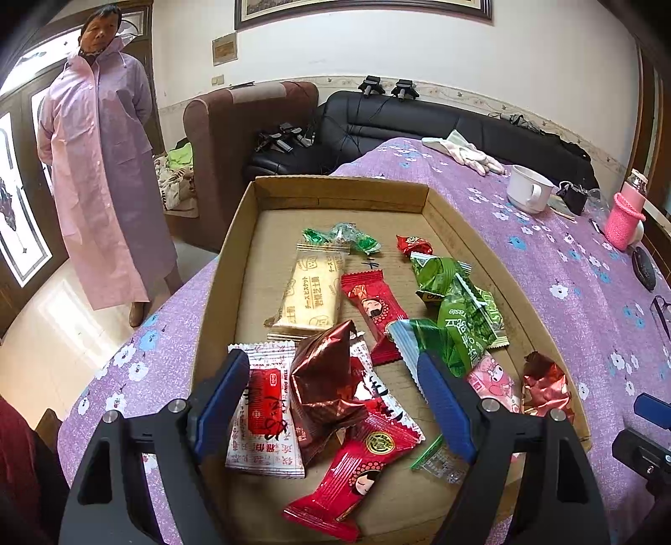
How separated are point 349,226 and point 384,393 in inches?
5.64

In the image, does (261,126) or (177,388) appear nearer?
(177,388)

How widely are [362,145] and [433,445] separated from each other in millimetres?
1545

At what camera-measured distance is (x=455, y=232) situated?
234 mm

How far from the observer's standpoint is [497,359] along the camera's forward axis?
0.152m

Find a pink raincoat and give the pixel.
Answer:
[101,168]

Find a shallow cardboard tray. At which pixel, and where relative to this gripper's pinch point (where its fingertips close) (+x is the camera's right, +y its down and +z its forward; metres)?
(336, 193), offset (0.003, -0.132, 0.142)

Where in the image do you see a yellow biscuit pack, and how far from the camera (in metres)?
[313,289], 0.176 metres

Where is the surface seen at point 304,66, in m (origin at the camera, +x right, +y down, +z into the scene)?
(-0.218, -1.582, 1.392)

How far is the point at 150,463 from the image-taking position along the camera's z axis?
88 millimetres

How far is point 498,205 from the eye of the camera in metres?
0.340

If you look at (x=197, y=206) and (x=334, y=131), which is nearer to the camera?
(x=197, y=206)

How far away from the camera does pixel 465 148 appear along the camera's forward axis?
49.6 centimetres

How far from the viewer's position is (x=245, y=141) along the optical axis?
3.706 ft

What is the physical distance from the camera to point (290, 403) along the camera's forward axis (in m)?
0.119

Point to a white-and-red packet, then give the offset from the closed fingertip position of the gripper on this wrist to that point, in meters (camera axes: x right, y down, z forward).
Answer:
(264,411), offset (-0.034, 0.029, -0.019)

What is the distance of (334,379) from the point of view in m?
0.107

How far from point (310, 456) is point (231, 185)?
1.336m

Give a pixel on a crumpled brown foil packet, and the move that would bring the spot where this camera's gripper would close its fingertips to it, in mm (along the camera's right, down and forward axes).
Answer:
[327, 386], offset (-2, 10, -27)

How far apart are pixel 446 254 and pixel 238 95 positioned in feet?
4.077

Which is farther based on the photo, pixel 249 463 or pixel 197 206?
pixel 197 206

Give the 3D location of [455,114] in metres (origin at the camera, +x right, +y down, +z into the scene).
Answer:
(0.700, -0.962, 1.131)
